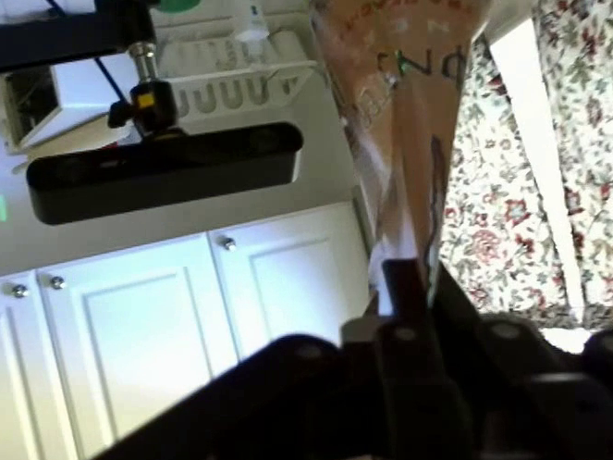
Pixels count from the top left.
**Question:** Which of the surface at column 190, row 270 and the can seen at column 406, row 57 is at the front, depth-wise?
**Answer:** can seen at column 406, row 57

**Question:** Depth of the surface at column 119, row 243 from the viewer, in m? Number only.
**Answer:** 1.72

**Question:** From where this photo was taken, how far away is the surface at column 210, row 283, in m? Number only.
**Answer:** 1.56

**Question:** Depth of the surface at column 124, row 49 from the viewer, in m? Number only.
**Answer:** 0.45

